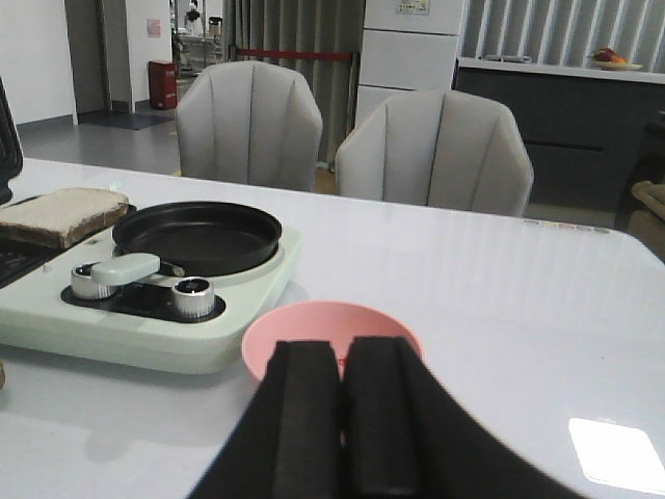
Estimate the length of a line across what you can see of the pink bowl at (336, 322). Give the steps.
Actual size ≈ 12.8 cm
Edges: (243, 343), (409, 330)
Apparent size = sqrt((409 - 243)^2 + (343 - 330)^2) = 167 px
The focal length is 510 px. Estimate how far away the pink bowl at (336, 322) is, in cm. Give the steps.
Depth = focal length * actual size / apparent size = 510 * 12.8 / 167 = 39.1 cm
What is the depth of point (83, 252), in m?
0.484
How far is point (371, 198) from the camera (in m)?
1.316
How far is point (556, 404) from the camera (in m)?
0.418
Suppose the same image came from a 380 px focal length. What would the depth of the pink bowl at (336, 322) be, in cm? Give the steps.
Depth = focal length * actual size / apparent size = 380 * 12.8 / 167 = 29.1 cm
